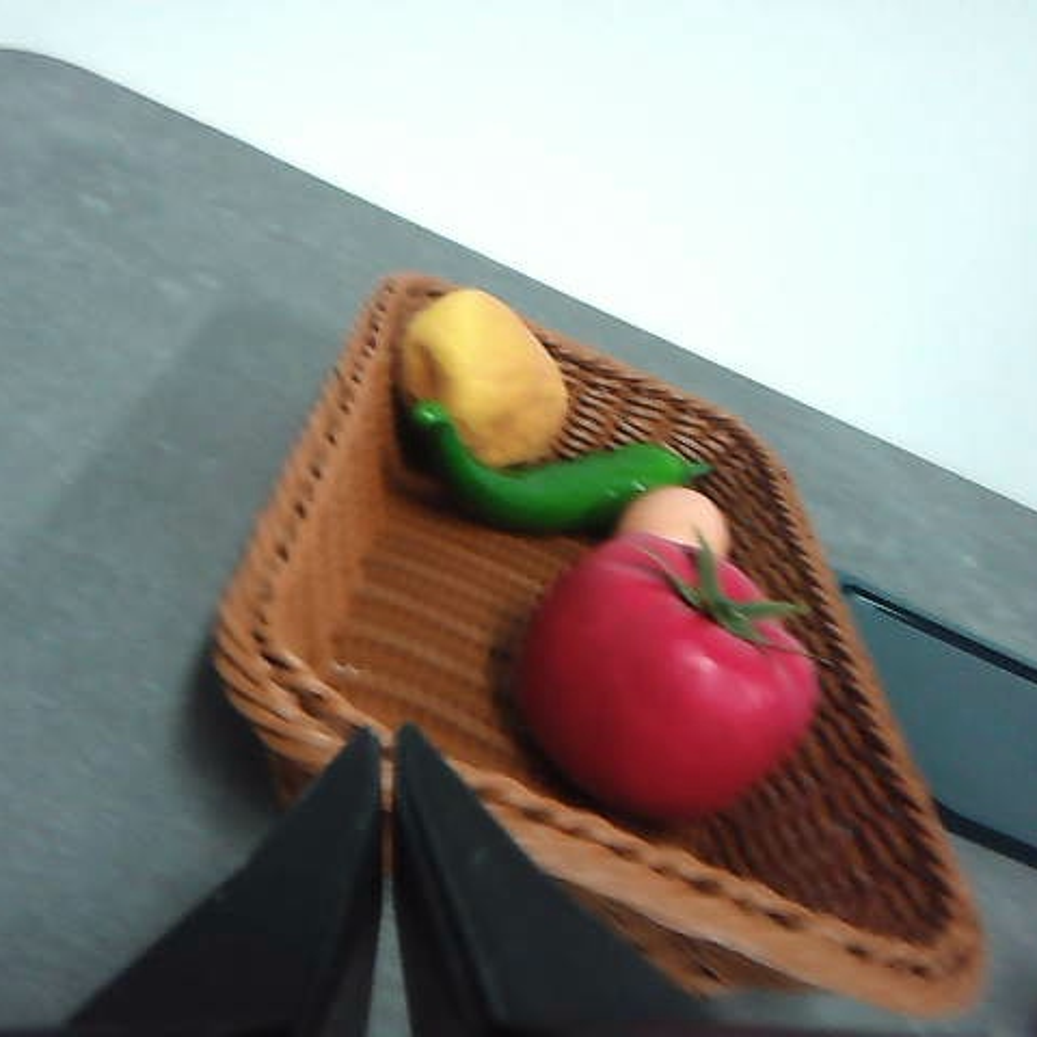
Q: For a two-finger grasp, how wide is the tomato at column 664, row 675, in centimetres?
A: 7.4 centimetres.
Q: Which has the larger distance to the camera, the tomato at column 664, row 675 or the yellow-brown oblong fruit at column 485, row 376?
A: The yellow-brown oblong fruit.
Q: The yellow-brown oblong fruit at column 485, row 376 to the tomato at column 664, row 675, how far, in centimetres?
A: 14.4 centimetres.
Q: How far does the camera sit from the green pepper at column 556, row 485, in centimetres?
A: 39.3 centimetres.
